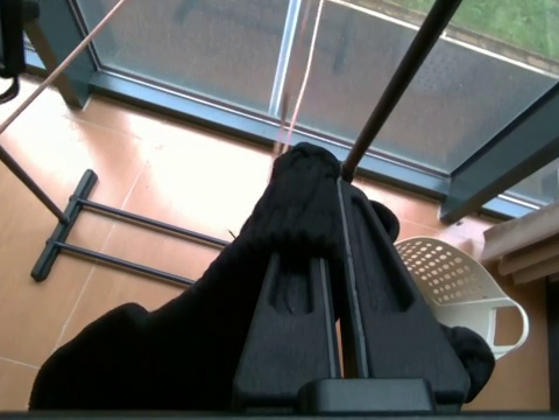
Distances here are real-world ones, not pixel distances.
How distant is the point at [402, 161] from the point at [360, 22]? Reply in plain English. They're about 2.0ft apart.
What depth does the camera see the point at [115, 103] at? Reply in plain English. Its depth is about 4.9ft.
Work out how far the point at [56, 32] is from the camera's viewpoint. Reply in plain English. Estimated at 3.9ft.
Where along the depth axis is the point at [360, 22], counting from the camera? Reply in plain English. Roughly 3.3ft.
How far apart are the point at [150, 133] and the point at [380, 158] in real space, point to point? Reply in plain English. My estimate is 2.9ft.
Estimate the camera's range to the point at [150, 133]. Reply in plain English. Maybe 4.8ft.
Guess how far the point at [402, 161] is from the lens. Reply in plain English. Around 4.8ft.
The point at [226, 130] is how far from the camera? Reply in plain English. 4.8ft.
